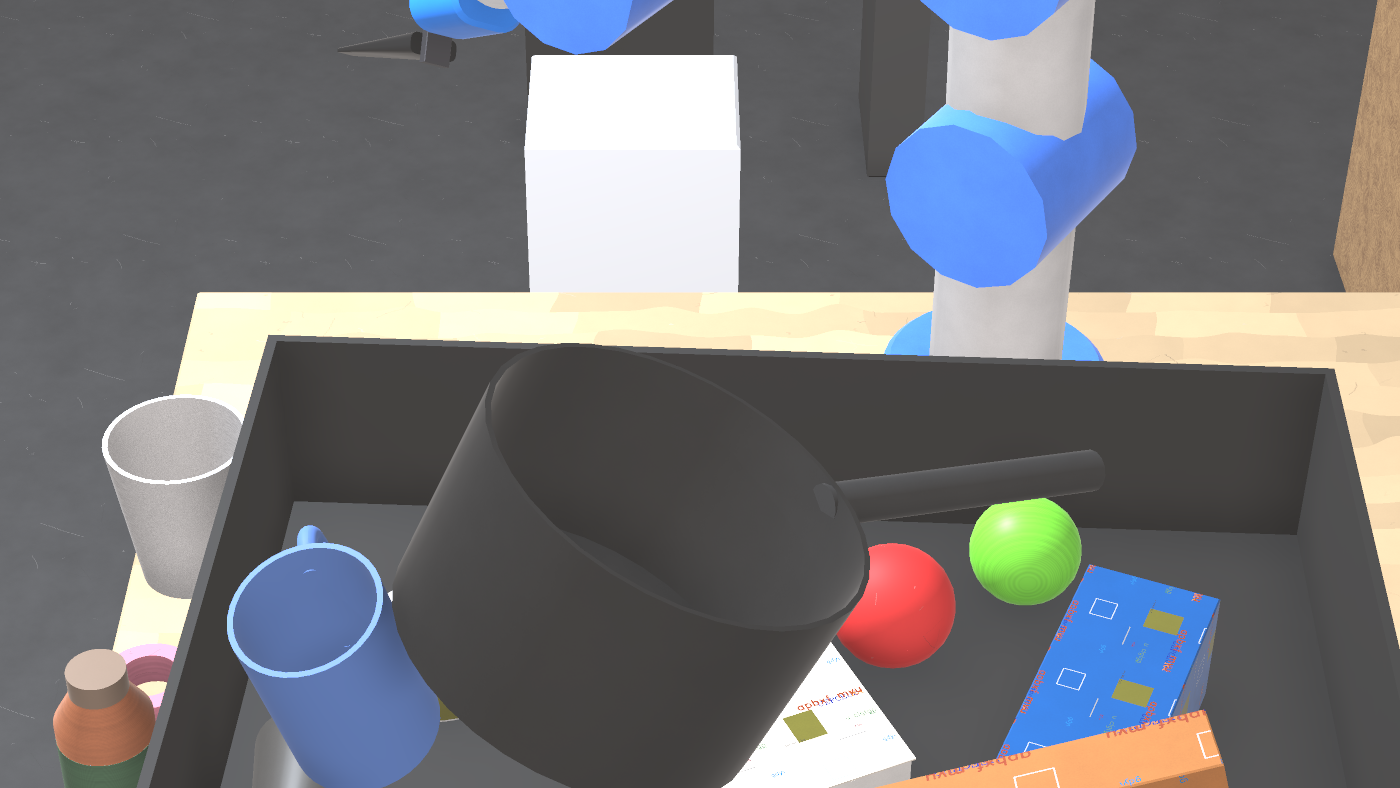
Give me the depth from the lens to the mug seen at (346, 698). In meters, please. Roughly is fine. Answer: 1.3 metres
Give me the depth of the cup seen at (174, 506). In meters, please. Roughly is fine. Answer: 1.5 metres
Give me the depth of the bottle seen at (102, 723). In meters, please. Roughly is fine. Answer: 1.4 metres
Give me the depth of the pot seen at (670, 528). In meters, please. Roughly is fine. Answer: 1.4 metres
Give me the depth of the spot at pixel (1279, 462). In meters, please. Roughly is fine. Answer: 1.6 metres
